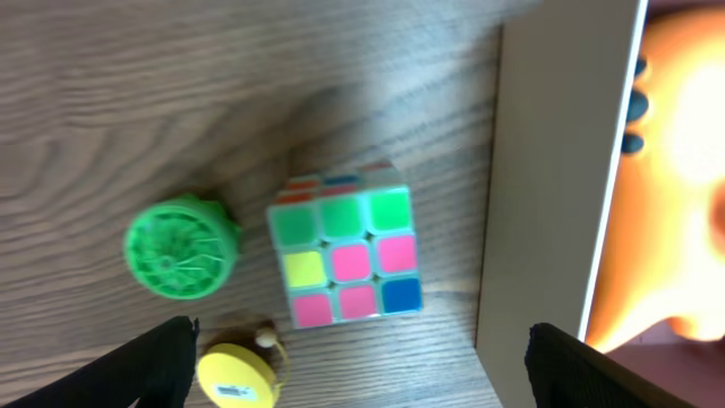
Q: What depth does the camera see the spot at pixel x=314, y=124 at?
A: 0.189m
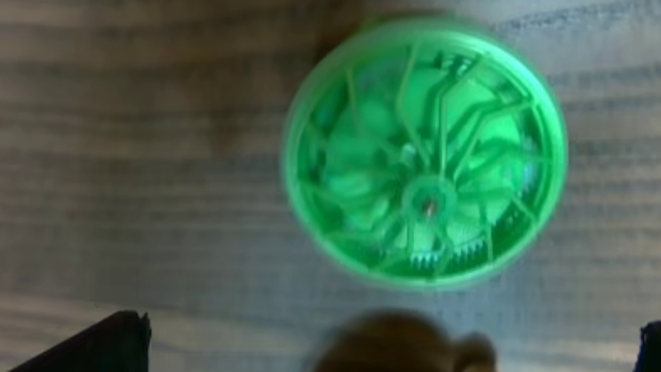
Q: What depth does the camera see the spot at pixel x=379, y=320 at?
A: 0.142m
